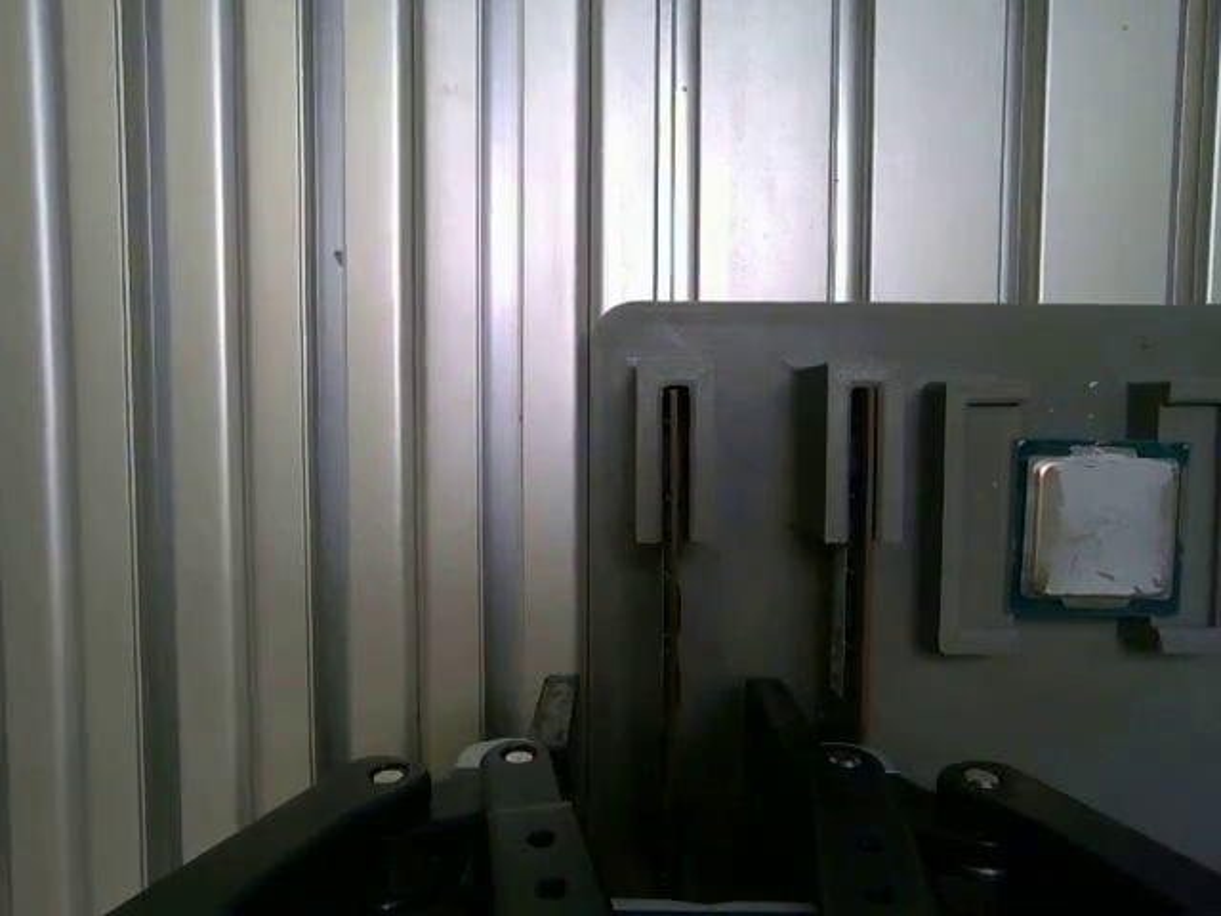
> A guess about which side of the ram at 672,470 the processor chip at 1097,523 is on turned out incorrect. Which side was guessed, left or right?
Left
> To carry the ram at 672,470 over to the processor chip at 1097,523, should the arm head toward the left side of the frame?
No
